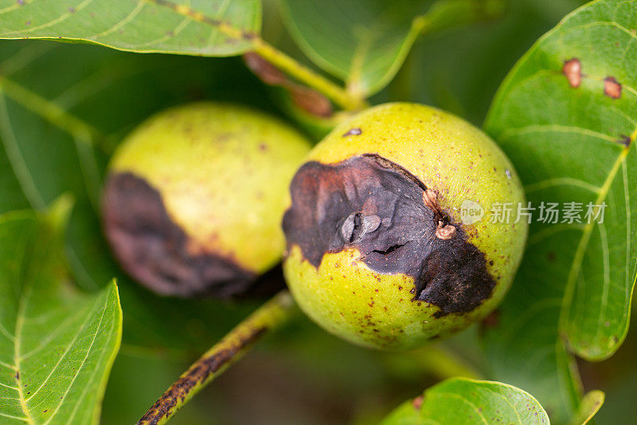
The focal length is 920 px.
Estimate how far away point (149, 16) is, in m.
0.176
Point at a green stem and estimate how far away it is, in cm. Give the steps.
Position in the image: (308, 76)
Opposite edges: (252, 43), (363, 108)
Apparent span = √((363 - 252)² + (108 - 43)²) = 129 px
True span ≈ 2.7 cm
Depth = focal length · true span / apparent span = 920 · 2.7 / 129 = 19.3 cm
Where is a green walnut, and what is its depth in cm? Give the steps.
Position in the image: (402, 227)
Opposite edges: (323, 325), (478, 131)
Apparent span = √((478 - 323)² + (325 - 131)²) = 248 px
True span ≈ 4.3 cm
Depth = focal length · true span / apparent span = 920 · 4.3 / 248 = 16.0 cm
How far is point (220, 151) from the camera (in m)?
0.194
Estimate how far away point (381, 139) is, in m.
0.163
